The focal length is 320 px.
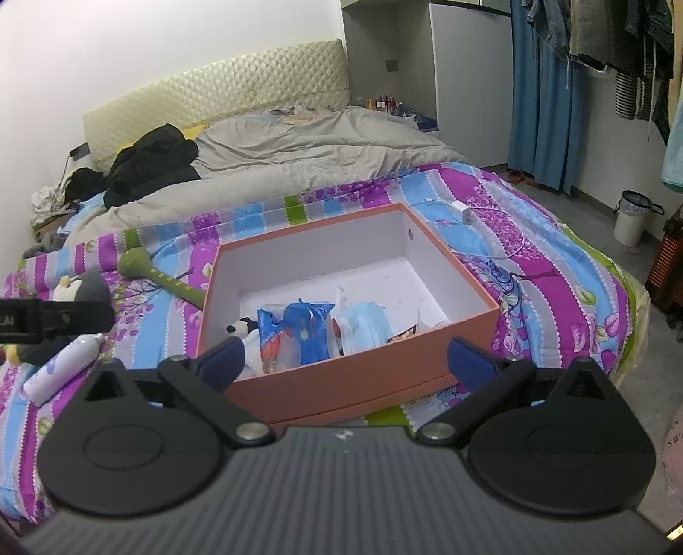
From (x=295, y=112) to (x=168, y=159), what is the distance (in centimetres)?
59.8

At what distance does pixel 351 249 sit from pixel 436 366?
0.301 meters

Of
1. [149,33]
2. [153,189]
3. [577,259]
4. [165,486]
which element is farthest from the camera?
[149,33]

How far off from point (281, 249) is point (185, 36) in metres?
1.898

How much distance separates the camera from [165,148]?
1042 mm

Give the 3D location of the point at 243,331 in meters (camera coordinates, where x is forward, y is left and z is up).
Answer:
(0.434, 0.150, -0.098)

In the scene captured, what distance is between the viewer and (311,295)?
562mm

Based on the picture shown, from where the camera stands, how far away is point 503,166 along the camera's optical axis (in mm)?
2233

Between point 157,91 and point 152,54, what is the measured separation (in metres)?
0.285

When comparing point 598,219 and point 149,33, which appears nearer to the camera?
point 149,33

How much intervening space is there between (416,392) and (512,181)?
2262 millimetres

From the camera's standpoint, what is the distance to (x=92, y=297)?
517 millimetres

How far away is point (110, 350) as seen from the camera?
1.580 feet

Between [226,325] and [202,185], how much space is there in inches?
22.31

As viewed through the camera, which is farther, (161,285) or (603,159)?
(603,159)

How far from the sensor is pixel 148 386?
0.070 metres

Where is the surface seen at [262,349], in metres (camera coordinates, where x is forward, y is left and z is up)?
(0.391, 0.110, -0.112)

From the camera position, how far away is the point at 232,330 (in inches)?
17.42

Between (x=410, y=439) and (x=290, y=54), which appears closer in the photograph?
(x=410, y=439)

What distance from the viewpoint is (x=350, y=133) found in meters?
1.162

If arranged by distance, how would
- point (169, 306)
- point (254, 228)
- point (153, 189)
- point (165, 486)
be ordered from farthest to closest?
point (153, 189) > point (254, 228) > point (169, 306) > point (165, 486)

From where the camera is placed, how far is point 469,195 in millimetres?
747

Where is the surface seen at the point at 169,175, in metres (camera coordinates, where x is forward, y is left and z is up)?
(1.002, 0.653, 0.322)
